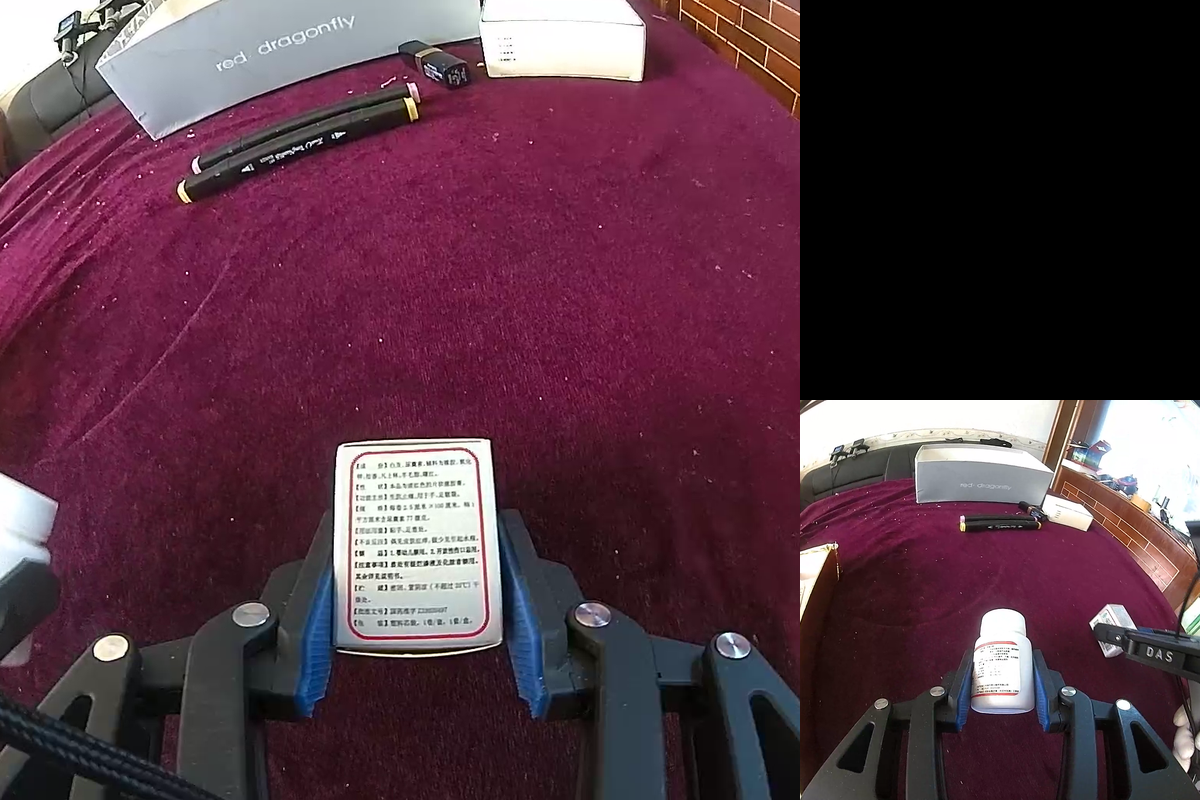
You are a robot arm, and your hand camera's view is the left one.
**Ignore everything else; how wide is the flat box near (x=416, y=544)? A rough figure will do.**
3 centimetres

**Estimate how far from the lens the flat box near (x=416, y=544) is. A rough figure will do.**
9 centimetres

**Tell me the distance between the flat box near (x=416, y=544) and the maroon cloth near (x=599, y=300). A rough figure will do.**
11 centimetres

